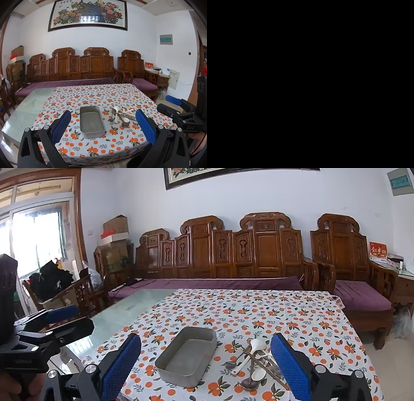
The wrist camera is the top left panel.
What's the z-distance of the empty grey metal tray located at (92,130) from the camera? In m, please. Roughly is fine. 0.4 m
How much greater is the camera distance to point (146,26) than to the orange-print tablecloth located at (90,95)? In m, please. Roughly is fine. 0.7 m
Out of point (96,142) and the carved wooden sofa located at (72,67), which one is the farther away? The carved wooden sofa located at (72,67)
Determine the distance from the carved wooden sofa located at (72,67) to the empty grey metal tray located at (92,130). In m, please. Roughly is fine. 1.4 m
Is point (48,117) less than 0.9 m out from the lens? Yes
